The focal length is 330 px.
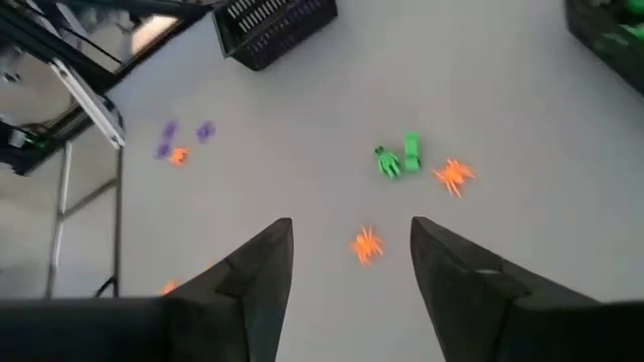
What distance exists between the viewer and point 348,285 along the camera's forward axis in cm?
27.8

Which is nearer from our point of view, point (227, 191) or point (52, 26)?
point (227, 191)

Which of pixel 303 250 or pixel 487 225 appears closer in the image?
pixel 487 225

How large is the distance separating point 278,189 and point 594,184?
26.6cm

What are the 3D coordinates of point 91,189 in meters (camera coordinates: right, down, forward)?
(-0.359, 0.015, 0.513)

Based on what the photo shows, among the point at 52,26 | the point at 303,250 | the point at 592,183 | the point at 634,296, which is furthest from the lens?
the point at 52,26

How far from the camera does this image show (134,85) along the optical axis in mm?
573

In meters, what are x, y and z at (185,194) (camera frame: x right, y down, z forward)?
(-0.166, 0.018, 0.410)

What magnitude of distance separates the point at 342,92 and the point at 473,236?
7.93 inches

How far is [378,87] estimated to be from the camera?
341mm

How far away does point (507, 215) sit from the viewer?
0.246 meters

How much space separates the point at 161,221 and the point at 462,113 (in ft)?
1.200

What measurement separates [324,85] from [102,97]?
40.9cm

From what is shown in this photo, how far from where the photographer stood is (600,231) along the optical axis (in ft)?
0.716

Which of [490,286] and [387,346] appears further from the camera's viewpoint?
[387,346]

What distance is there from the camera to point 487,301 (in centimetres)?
6.5

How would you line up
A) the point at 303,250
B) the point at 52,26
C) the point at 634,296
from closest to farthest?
1. the point at 634,296
2. the point at 303,250
3. the point at 52,26

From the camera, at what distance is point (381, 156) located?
0.301m

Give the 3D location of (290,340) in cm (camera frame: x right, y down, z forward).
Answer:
(-2.4, 13.9, 28.2)

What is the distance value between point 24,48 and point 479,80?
0.594 meters

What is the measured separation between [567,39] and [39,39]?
2.096 ft

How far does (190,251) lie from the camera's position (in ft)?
1.214

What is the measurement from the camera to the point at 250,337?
0.199 feet
